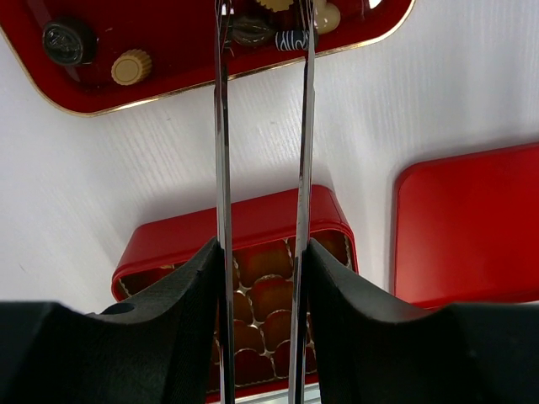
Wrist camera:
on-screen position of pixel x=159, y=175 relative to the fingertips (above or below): Above.
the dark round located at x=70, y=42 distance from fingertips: 17 centimetres.
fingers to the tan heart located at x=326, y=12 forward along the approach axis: 13 centimetres.
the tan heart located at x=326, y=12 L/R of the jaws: Right.
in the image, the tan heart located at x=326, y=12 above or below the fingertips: Above.
